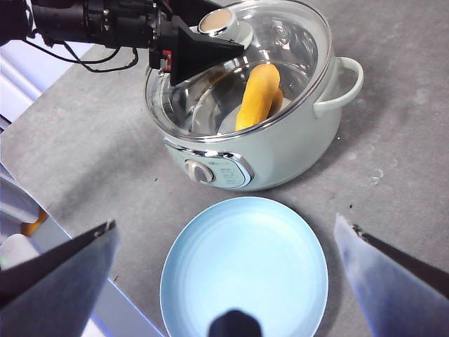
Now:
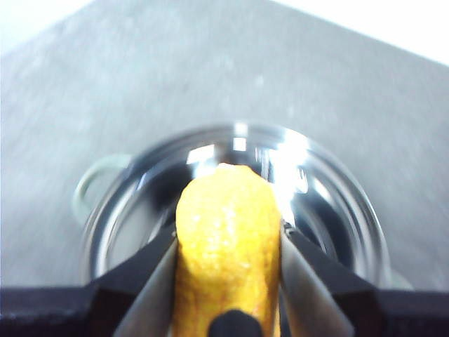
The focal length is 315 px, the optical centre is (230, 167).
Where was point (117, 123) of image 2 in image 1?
hidden
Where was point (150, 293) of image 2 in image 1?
on the gripper
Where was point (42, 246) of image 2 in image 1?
[131, 140]
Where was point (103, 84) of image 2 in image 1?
hidden
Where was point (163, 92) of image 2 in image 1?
hidden
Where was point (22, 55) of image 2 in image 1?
hidden
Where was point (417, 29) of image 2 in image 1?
out of view
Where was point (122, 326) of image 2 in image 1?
on the gripper
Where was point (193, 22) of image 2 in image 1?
out of view
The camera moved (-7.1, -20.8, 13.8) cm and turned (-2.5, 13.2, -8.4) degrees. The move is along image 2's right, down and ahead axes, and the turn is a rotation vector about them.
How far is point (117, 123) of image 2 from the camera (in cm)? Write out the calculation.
In image 1: hidden, so can't triangulate
Depth by eye ≈ 48.6 cm
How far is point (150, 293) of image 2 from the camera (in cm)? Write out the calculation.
In image 1: it moves with the camera, so can't triangulate
Depth by eye ≈ 9.0 cm
